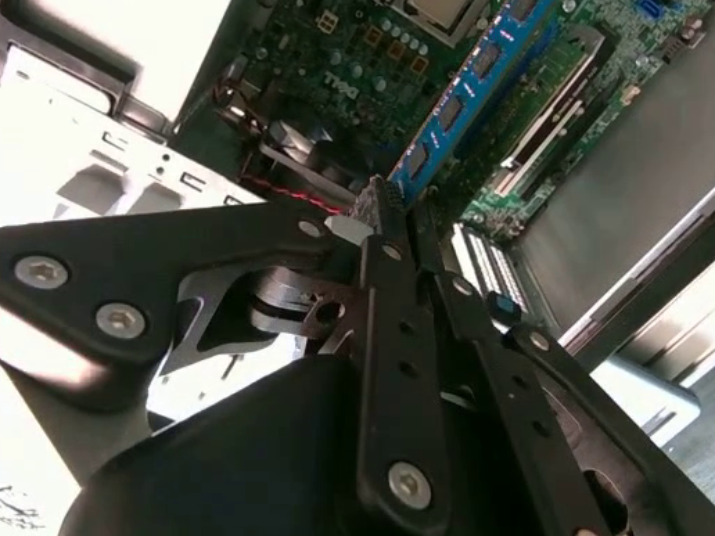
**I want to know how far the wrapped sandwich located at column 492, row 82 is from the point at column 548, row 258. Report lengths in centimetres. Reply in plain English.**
I can't answer that: there isn't a wrapped sandwich in the photo.

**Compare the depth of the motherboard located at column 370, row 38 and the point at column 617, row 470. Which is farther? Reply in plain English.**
The motherboard located at column 370, row 38 is further away.

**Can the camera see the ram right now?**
Yes.

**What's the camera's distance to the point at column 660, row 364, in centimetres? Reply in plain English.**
About 52.7 centimetres.

